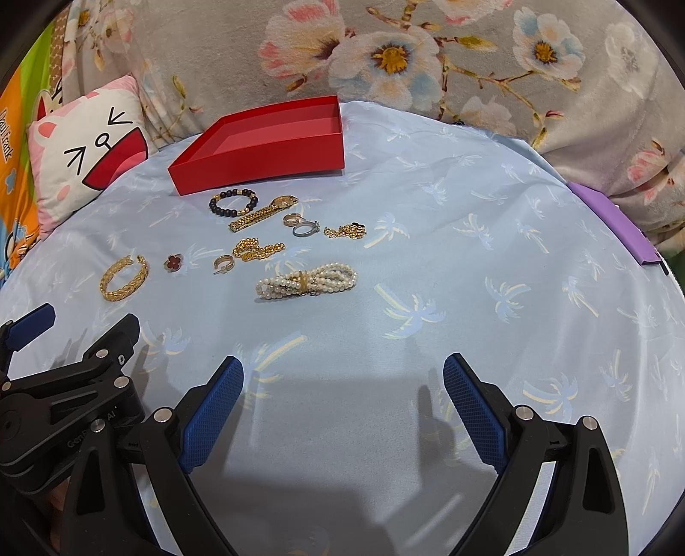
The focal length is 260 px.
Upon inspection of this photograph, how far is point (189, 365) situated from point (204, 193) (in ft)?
0.860

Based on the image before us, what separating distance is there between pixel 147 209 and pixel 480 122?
62.5 cm

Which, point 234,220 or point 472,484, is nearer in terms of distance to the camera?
point 472,484

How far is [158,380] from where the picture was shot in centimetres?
12.9

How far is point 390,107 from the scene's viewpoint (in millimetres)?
439

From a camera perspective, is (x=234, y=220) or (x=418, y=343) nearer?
(x=418, y=343)

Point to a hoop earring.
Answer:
(224, 264)

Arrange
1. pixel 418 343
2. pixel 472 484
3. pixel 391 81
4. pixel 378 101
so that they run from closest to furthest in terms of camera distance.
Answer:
pixel 472 484
pixel 418 343
pixel 391 81
pixel 378 101

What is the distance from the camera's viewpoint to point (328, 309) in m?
0.172

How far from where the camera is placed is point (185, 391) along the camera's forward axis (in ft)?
0.416

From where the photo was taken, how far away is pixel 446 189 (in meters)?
0.291

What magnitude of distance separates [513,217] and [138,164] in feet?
2.388

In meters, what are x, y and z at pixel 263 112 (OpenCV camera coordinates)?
(-0.160, -0.349, 0.426)

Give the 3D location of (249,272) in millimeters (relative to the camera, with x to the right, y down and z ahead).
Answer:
(-74, -12, 198)

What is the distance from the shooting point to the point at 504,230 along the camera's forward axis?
0.780ft

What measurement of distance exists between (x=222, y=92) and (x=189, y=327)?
56.0 cm

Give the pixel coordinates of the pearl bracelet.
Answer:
(306, 280)

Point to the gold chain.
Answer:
(257,250)

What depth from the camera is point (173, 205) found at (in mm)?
294

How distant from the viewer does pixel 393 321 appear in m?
0.165
